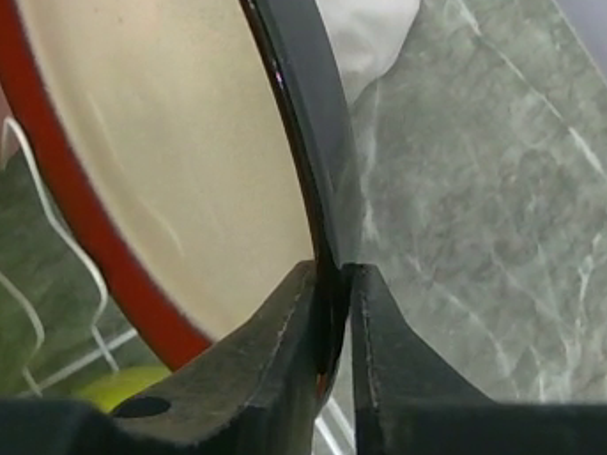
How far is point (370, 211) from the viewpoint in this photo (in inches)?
14.97

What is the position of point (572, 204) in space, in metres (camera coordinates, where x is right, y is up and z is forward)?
(0.159, 0.014, 0.400)

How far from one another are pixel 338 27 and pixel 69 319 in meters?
0.197

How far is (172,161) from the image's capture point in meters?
0.207

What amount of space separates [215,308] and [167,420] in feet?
0.503

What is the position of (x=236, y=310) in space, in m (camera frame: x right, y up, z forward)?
(-0.020, -0.025, 0.213)

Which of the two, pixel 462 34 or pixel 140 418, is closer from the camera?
pixel 140 418

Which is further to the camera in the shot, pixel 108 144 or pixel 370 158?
pixel 370 158

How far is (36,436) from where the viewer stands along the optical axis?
3.6 centimetres

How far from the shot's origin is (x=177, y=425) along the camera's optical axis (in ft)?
0.229

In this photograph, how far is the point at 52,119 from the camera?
0.780ft

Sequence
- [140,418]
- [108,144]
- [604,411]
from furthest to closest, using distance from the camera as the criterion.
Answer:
[108,144]
[140,418]
[604,411]

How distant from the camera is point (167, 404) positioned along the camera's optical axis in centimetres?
7.9

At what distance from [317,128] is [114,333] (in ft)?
0.874

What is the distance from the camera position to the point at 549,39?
41.7 cm

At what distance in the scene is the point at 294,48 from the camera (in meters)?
0.108

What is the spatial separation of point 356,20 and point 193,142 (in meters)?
0.191

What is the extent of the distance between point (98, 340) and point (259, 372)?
0.902 feet

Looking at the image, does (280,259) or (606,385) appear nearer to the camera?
(280,259)

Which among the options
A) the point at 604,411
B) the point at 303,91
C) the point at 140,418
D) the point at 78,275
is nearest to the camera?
the point at 604,411

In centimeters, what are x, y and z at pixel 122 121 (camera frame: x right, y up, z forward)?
(-5.5, 3.3, 21.8)

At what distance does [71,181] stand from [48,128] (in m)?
0.019

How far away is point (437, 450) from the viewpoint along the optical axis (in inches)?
1.32
